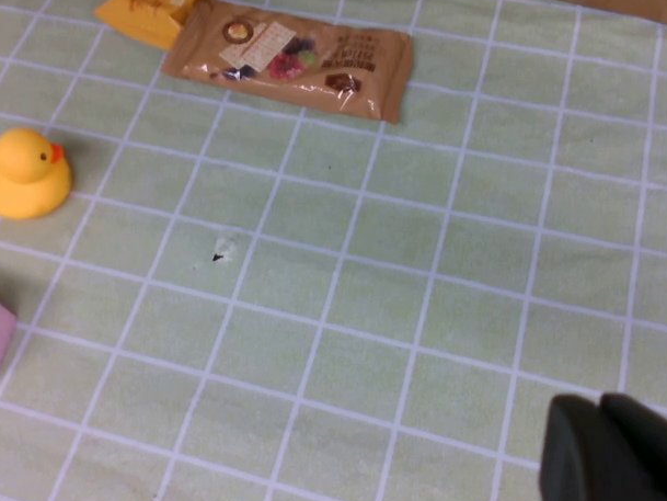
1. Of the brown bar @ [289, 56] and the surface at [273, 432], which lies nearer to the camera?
the surface at [273, 432]
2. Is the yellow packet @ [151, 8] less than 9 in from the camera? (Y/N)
N
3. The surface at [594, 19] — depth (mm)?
412 mm
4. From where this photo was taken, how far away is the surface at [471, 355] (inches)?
12.7 in
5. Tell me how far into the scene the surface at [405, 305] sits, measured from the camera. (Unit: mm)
335 mm
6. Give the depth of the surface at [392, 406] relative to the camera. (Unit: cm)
31.3 cm
